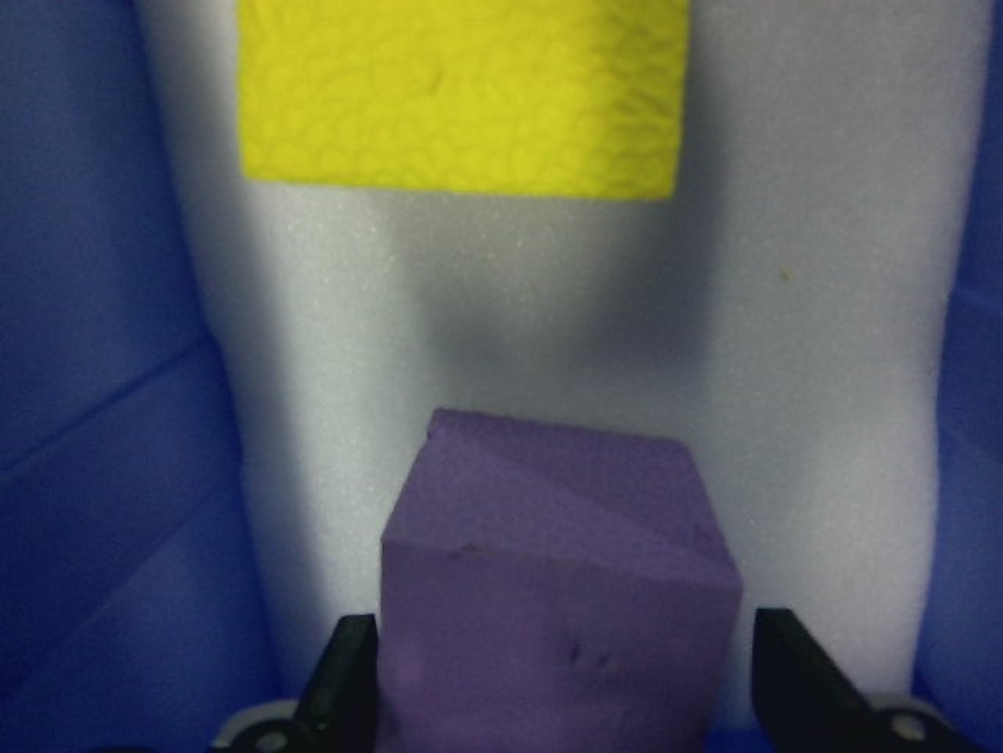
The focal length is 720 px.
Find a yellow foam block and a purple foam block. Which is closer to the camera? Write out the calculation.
Yellow foam block: at (461, 93), depth ~ 9.6 cm
Purple foam block: at (557, 604), depth ~ 12.0 cm
Depths: 9.6 < 12.0
Answer: yellow foam block
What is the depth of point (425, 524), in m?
0.12
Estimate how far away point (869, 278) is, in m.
0.16
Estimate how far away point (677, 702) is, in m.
0.12
